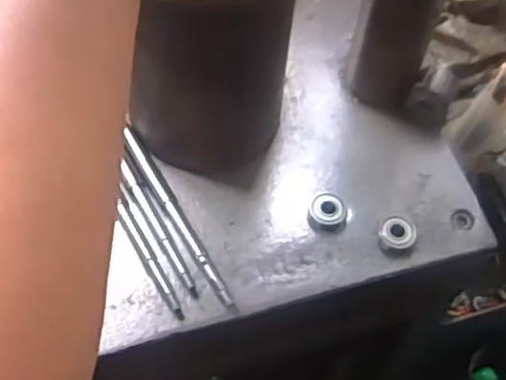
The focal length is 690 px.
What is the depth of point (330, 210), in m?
0.557
